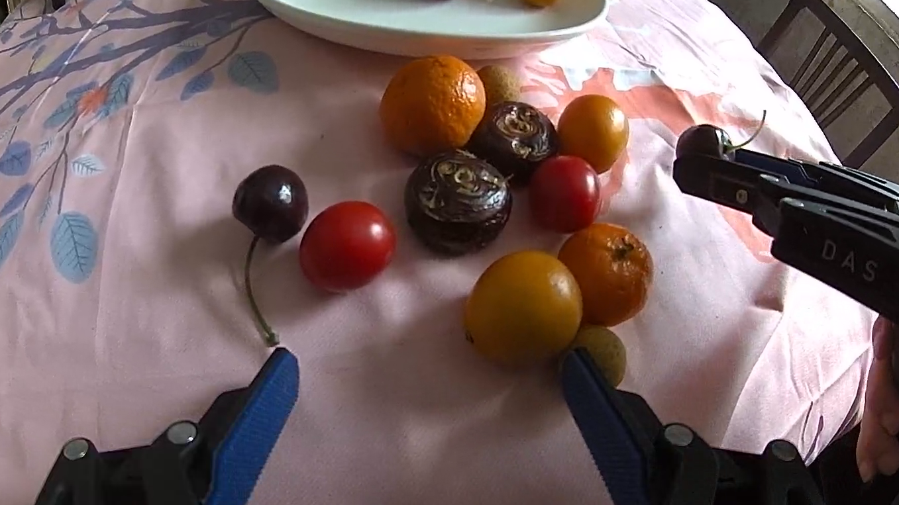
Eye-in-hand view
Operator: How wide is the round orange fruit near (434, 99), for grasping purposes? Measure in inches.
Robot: About 1.7 in, judging by the image.
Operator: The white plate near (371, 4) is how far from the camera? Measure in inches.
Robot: 8.9 in or so.
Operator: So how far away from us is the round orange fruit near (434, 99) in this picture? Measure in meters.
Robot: 0.148 m or so.
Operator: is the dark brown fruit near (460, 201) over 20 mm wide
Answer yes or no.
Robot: yes
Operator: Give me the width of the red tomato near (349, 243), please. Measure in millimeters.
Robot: I'd put it at 33 mm.
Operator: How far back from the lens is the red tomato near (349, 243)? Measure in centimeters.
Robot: Estimated at 12.7 cm.
